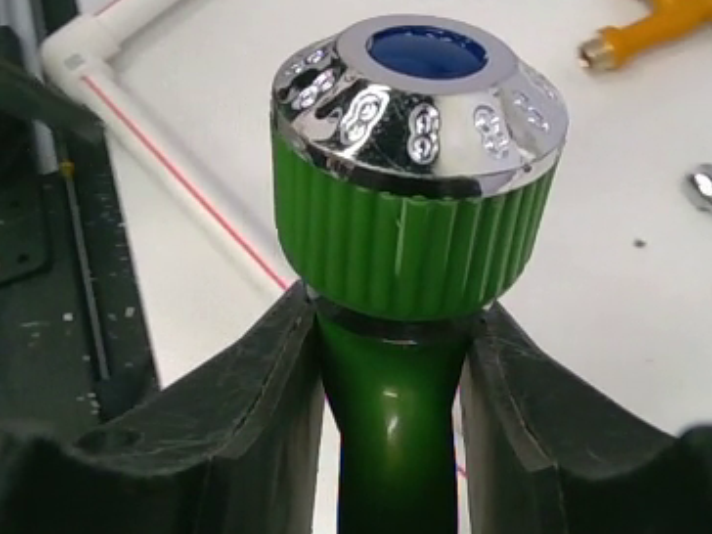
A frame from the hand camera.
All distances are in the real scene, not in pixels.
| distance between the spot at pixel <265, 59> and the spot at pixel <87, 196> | 146 mm |
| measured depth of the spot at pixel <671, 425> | 391 mm |
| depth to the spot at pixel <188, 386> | 96 mm |
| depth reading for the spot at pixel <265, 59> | 512 mm |
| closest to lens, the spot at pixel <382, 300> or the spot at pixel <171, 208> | The spot at pixel <382, 300> |
